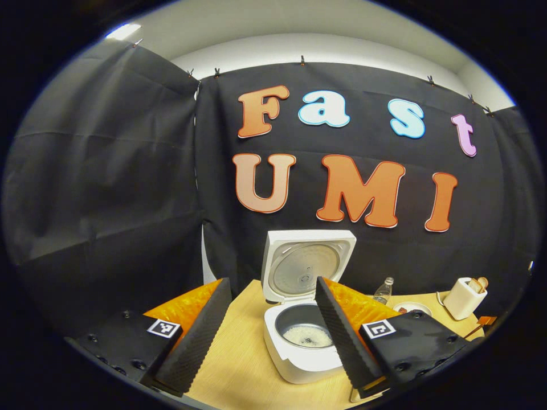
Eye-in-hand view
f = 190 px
depth reading for the spot at pixel (x=274, y=151): 80.2 centimeters
estimated depth of the spot at pixel (x=387, y=152): 63.4 centimeters
closer to camera (the spot at pixel (x=424, y=235) vs the spot at pixel (x=245, y=139)): the spot at pixel (x=424, y=235)
less depth (the spot at pixel (x=191, y=152) vs the spot at pixel (x=359, y=266)): the spot at pixel (x=359, y=266)
